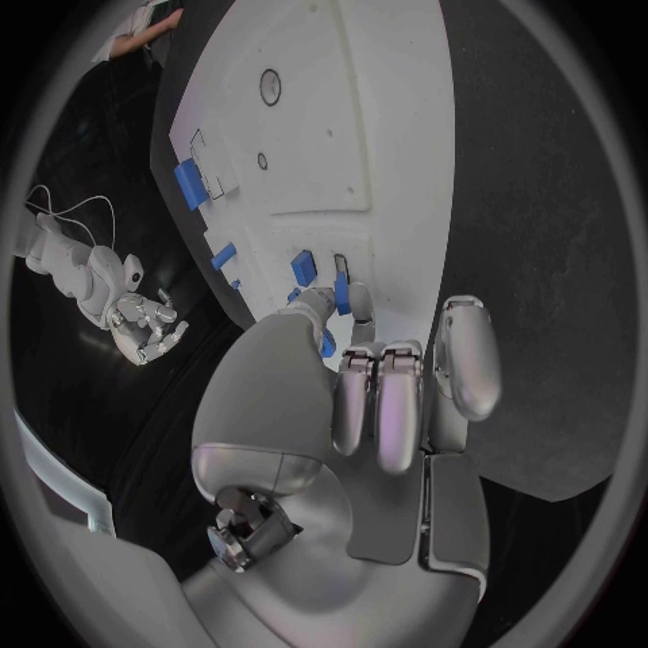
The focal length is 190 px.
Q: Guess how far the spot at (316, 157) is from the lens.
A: roughly 9.7cm
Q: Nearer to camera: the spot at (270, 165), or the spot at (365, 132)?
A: the spot at (365, 132)
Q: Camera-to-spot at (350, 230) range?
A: roughly 12.4cm
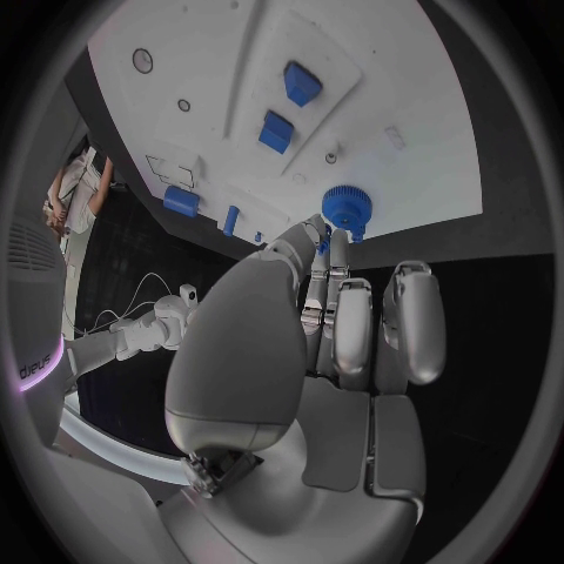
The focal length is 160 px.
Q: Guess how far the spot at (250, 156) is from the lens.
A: roughly 13.5cm
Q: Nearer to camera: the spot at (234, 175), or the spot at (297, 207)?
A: the spot at (234, 175)
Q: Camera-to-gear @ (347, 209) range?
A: roughly 15.4cm
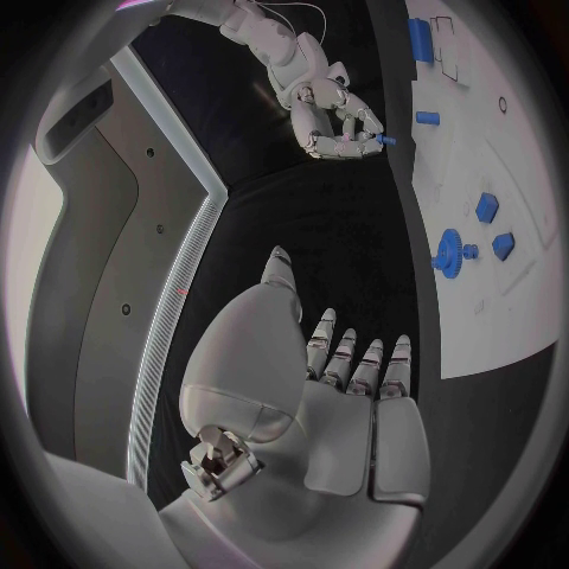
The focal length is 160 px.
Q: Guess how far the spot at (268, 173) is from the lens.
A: roughly 152.8cm
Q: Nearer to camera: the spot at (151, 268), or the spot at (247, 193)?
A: the spot at (151, 268)
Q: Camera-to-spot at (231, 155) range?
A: roughly 144.0cm
